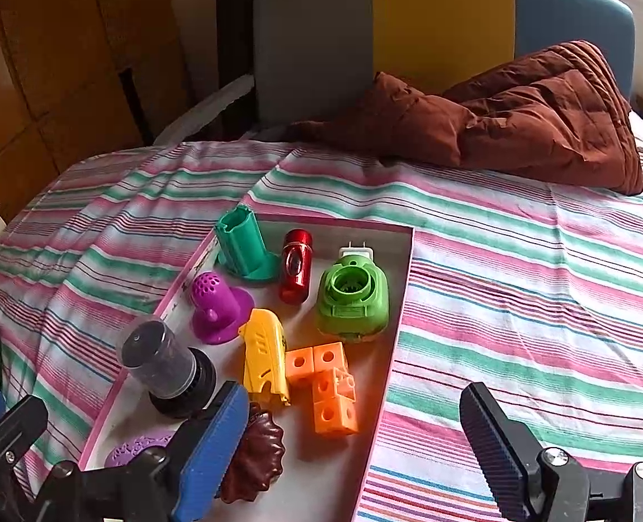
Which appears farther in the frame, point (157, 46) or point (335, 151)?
point (157, 46)

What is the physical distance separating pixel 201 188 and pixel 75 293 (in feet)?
0.728

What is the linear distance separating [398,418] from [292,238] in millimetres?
174

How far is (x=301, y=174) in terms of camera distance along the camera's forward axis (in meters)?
0.430

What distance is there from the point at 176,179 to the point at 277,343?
369mm

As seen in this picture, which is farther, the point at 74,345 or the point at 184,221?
the point at 184,221

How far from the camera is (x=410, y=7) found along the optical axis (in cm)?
70.6

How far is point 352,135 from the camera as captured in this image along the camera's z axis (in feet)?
1.389

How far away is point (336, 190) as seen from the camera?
0.394 m

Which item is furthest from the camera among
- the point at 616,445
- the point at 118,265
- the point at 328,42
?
the point at 328,42

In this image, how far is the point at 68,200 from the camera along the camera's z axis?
1.859ft

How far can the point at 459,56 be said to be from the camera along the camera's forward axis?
2.420ft

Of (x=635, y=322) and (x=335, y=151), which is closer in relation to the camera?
(x=635, y=322)

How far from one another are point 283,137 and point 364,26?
1.749ft

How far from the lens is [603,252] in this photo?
283 mm

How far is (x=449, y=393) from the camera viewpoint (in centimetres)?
20.9

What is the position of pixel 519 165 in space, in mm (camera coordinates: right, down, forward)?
(241, -125, 366)

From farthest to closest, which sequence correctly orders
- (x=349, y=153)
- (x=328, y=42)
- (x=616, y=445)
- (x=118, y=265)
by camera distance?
(x=328, y=42) → (x=349, y=153) → (x=118, y=265) → (x=616, y=445)

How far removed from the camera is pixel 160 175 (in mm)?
509

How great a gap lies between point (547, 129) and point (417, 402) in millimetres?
377

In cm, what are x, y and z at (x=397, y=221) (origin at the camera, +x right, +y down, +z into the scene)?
(7.5, -4.1, 33.7)

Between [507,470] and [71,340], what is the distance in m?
0.396

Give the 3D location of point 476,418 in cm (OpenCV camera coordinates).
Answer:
(4.6, 4.7, 8.7)
